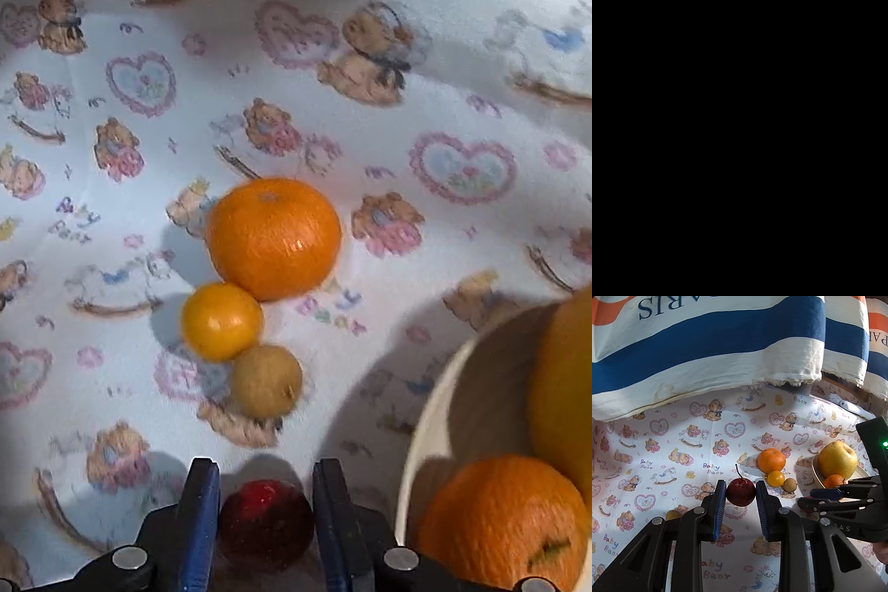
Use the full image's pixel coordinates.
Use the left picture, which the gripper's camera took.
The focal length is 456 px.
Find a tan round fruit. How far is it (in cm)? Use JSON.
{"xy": [267, 380], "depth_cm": 13.9}
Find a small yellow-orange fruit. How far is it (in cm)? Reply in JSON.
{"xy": [223, 322], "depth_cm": 14.8}
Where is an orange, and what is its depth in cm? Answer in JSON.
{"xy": [502, 527], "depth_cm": 9.0}
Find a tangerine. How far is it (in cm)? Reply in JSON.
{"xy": [273, 238], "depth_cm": 15.2}
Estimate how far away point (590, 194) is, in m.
0.117
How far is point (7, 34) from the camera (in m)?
0.148
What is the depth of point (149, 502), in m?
0.135
